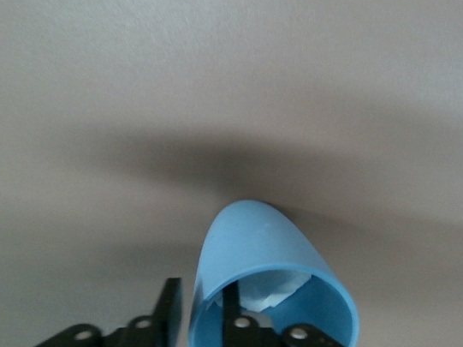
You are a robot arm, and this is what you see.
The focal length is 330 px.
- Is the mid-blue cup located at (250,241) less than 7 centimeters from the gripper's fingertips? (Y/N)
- Y
